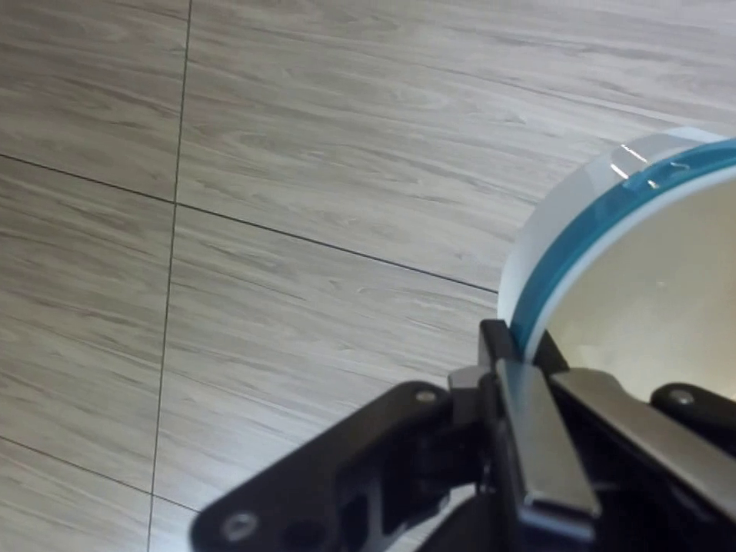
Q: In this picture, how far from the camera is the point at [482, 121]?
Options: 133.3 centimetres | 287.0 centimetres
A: 133.3 centimetres
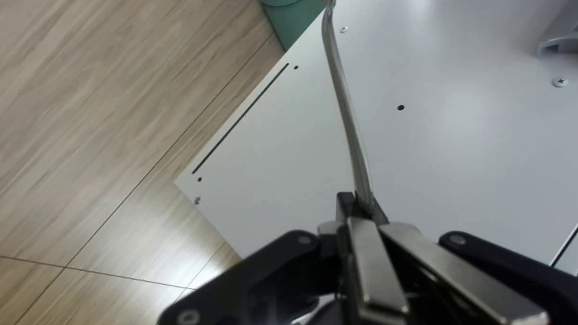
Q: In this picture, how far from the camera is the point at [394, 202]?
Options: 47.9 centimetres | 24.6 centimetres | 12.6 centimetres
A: 24.6 centimetres
